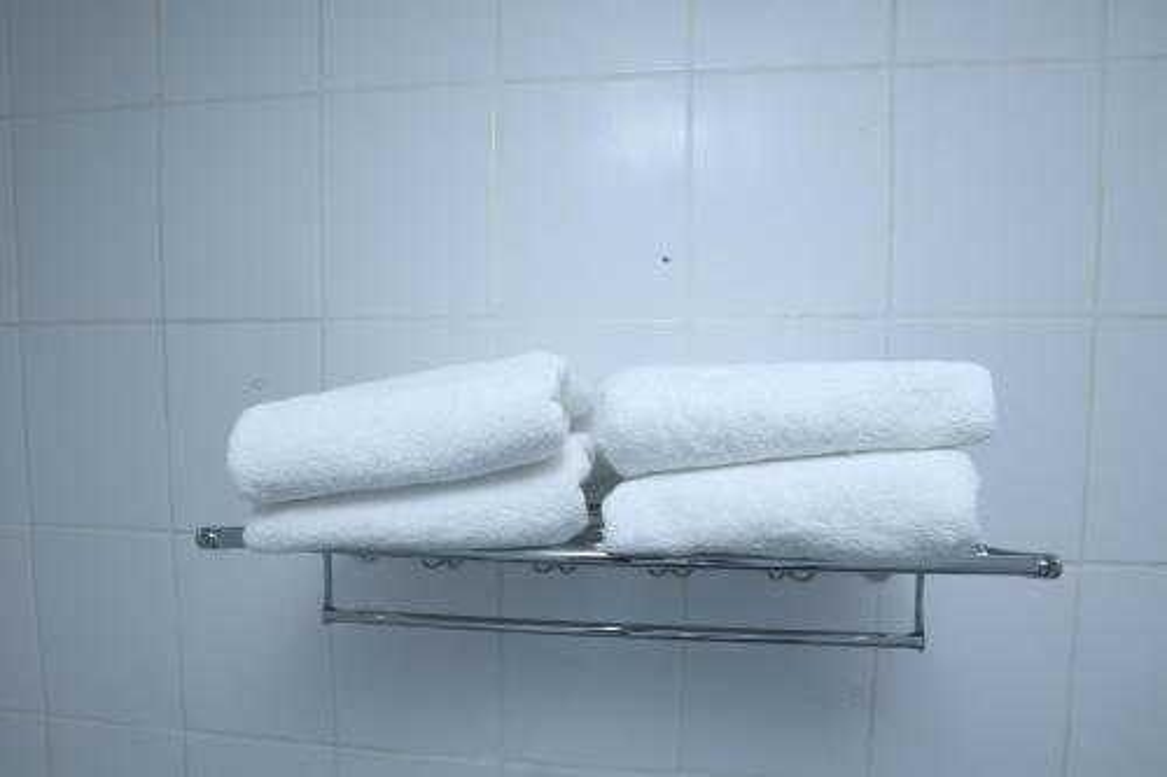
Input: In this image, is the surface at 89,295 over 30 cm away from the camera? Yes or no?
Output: yes
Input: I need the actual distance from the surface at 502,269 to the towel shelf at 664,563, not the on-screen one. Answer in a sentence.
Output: Going straight from the surface at 502,269 to the towel shelf at 664,563 covers 33.6 cm.
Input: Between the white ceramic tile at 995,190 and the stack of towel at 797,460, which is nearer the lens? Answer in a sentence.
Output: Between the white ceramic tile at 995,190 and the stack of towel at 797,460, the nearer to the camera turns out to be the stack of towel.
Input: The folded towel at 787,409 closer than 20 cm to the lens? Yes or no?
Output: no
